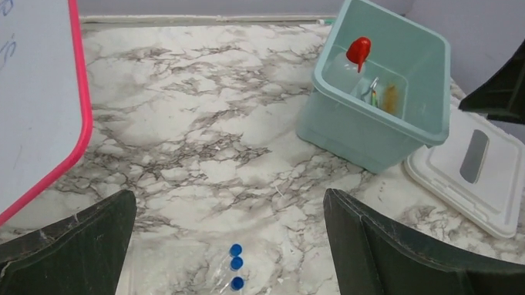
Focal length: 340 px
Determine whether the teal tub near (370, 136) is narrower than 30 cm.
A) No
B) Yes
B
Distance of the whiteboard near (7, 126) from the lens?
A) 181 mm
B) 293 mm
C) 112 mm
B
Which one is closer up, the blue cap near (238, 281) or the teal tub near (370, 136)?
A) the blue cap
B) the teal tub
A
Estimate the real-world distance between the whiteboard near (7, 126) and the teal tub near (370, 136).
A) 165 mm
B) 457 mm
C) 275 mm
B
